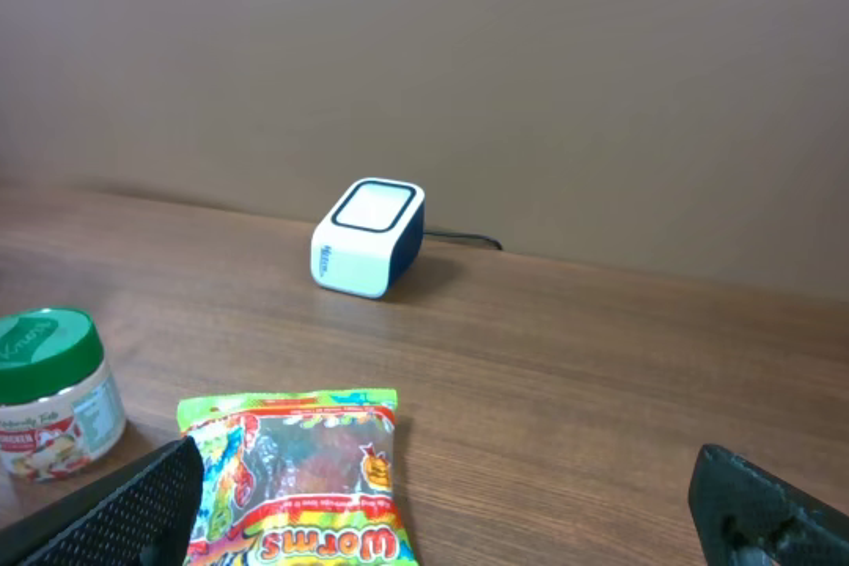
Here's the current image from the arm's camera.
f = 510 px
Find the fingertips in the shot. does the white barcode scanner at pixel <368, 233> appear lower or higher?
Higher.
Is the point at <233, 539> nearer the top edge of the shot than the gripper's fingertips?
No.
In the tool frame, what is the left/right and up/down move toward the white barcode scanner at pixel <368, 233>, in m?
0.080 m left, 0.095 m down.
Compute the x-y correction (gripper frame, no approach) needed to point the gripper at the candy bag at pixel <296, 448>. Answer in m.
0.085 m left, 0.133 m down.
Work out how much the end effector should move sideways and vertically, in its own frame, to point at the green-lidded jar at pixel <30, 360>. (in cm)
22.4 cm left, 8.0 cm down.
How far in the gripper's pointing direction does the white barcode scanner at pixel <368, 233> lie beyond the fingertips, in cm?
40.5 cm.
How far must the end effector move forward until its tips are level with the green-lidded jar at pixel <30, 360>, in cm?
15.5 cm.
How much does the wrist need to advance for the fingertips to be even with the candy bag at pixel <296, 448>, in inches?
5.8 in.
